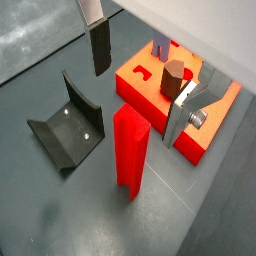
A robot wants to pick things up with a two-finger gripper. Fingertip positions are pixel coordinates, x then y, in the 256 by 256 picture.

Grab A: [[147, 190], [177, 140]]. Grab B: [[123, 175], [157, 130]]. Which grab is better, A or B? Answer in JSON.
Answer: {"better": "B", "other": "misses"}

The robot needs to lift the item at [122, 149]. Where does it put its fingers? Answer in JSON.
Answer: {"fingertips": [[107, 118], [158, 165]]}

